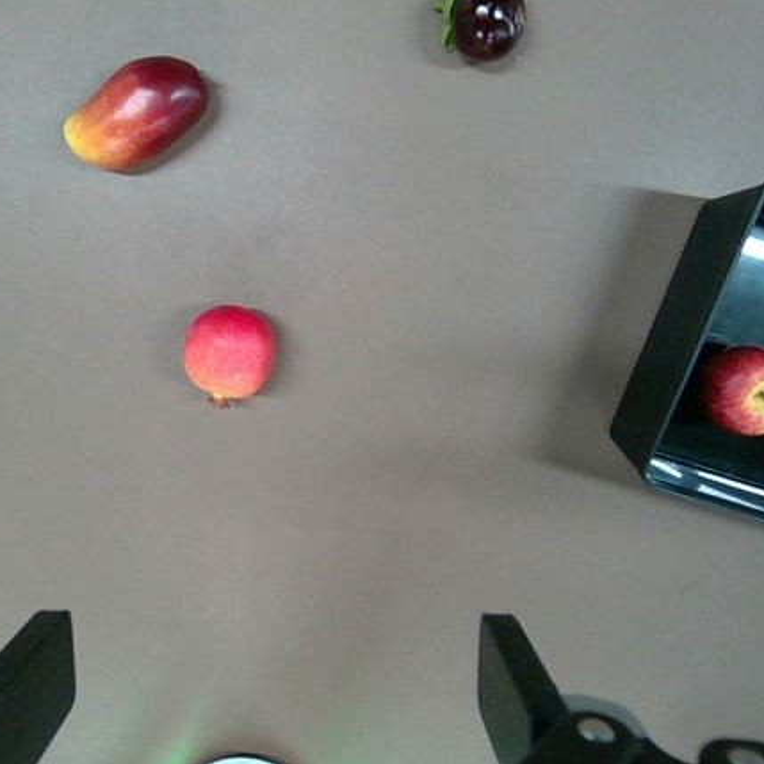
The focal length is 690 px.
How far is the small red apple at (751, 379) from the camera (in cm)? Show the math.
Physical size: about 7.2 cm
Opposite edges: (751, 346), (751, 435)
Apparent size = 435 - 346 = 89 px
Distance = focal length * physical size / apparent size = 690 * 7.2 / 89 = 55.8 cm
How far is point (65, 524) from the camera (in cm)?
67.1
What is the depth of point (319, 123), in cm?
57.8
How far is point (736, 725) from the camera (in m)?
0.682
